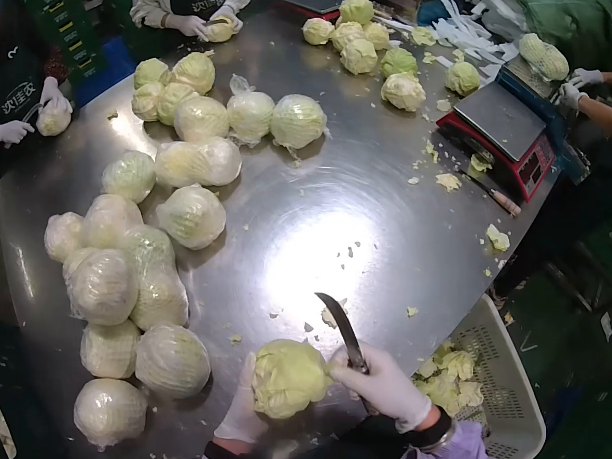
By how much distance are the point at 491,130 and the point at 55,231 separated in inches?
42.00

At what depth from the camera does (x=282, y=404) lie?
1.169 feet

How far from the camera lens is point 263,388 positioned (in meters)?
0.364

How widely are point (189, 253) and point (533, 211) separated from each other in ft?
2.914

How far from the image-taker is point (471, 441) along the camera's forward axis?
0.940 feet

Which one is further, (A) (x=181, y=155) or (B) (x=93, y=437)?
(A) (x=181, y=155)

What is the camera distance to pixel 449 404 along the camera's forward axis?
914 millimetres

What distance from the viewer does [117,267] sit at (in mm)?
449

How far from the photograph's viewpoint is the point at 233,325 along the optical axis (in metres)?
0.584

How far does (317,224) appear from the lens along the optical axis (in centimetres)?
68.0

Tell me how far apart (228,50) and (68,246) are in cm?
88.8

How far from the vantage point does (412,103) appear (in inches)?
31.73

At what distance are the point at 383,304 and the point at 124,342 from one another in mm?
495

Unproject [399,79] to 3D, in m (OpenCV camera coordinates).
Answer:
(0.264, -0.421, 0.796)

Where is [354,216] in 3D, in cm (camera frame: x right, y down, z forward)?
(10.6, -2.8, 69.3)

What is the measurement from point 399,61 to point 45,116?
1.142 m

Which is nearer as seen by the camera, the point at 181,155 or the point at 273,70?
the point at 181,155

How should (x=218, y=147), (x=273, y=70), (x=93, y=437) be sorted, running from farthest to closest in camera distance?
(x=273, y=70) > (x=218, y=147) > (x=93, y=437)

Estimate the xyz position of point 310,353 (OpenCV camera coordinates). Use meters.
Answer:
(0.007, 0.158, 0.387)

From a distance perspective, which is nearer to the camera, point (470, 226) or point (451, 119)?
point (470, 226)

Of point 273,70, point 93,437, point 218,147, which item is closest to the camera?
point 93,437

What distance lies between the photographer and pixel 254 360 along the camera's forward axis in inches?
15.49

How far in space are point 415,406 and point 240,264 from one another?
44.6 centimetres
